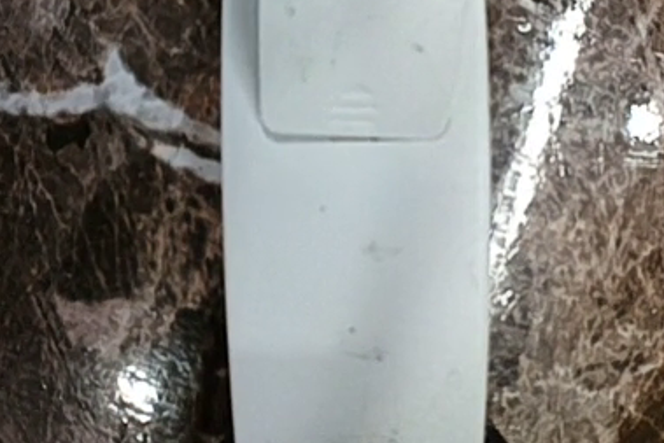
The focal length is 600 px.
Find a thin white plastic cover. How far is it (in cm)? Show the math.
Location: (354, 239)
Endpoints: (223, 154), (487, 154)
Size in pixels = 487 - 223 = 264 px
Actual size ≈ 3.4 cm
Distance from the camera = focal length · actual size / size in pixels = 600 · 3.4 / 264 = 7.7 cm
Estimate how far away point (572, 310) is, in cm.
9.9
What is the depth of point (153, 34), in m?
0.096
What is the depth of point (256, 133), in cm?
7.7
